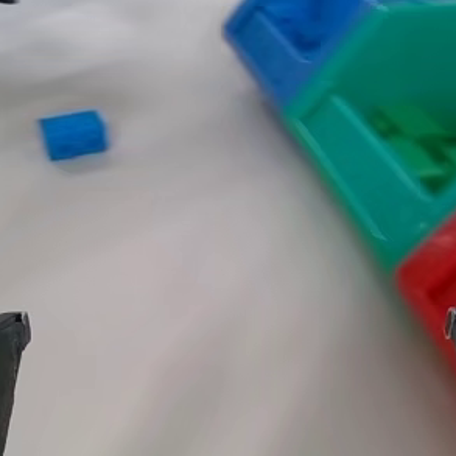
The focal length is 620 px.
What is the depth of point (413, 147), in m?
0.258
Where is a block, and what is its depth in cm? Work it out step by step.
Location: (73, 136)
Opposite edges: (43, 141), (104, 128)
Size in the image = √((104 − 43)² + (141 − 128)²) = 62 px
True size ≈ 3.1 cm
Depth = focal length × true size ÷ size in the image = 620 × 3.1 ÷ 62 = 31.0 cm
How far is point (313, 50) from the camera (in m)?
0.355
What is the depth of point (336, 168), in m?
0.251
